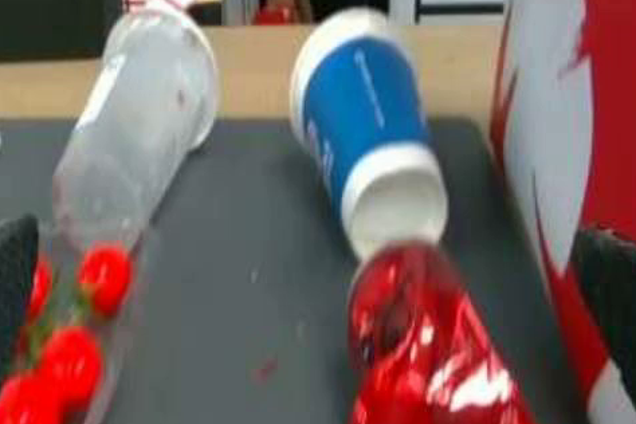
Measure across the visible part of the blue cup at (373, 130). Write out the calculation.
Real span ≈ 7.9 cm
Endpoints: (306, 148), (423, 117)
Apparent span = sqrt((423 - 306)^2 + (148 - 117)^2) = 121 px
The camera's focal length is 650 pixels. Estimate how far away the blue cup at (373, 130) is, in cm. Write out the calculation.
Depth = focal length * real span / apparent span = 650 * 7.9 / 121 = 42.4 cm
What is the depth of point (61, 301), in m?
0.345
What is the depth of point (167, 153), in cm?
42.4
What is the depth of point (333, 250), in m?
0.401
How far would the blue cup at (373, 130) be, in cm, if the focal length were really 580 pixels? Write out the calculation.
Depth = focal length * real span / apparent span = 580 * 7.9 / 121 = 37.9 cm
